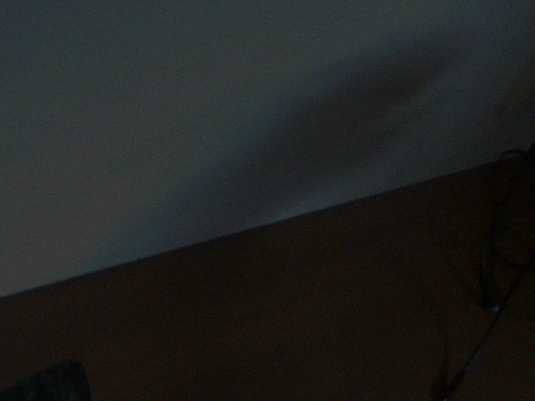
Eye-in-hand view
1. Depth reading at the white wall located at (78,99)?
It's roughly 14.6 inches from the lens.
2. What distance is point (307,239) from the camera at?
Its depth is about 24.8 inches.
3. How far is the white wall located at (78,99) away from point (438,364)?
The distance is about 18.2 inches.
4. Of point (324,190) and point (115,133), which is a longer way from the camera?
Point (324,190) is further away.
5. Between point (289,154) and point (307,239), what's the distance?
I'd say 5.7 inches.
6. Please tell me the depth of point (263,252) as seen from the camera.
About 23.8 inches from the camera.
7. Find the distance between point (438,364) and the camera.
The depth is 21.4 inches.
